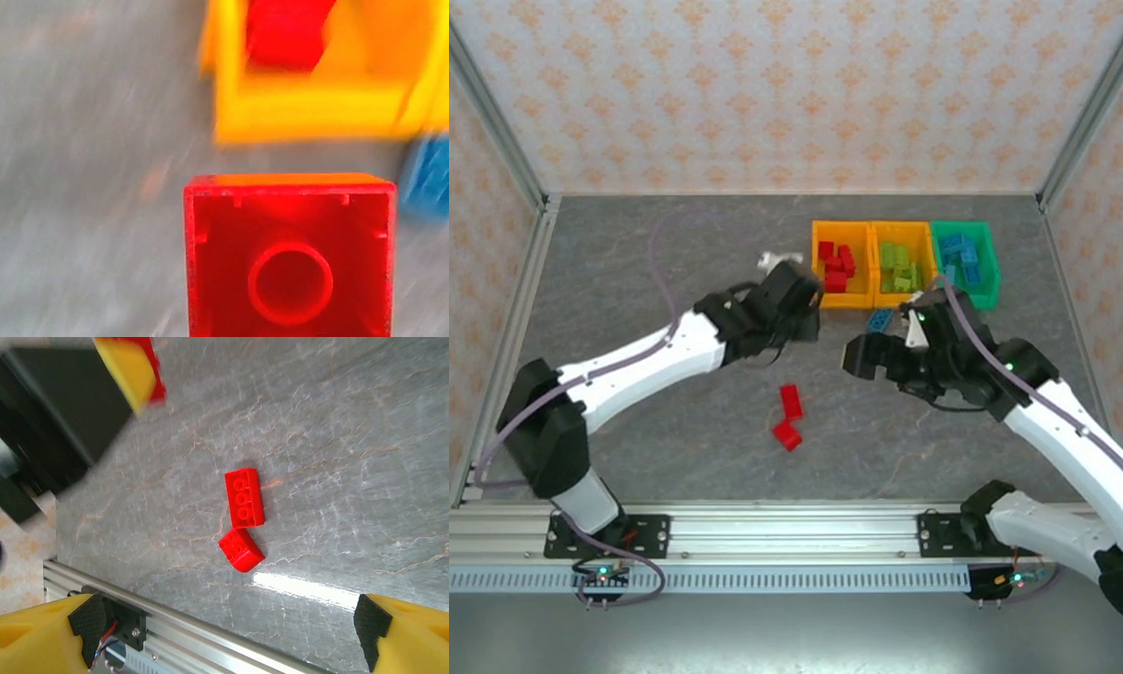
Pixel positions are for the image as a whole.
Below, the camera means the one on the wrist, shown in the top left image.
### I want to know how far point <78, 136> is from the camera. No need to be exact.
27 cm

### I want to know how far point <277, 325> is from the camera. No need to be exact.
7 cm

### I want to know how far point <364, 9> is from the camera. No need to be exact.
32 cm

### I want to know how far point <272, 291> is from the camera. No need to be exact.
7 cm

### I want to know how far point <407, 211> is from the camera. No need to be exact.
29 cm

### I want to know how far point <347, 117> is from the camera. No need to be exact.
26 cm

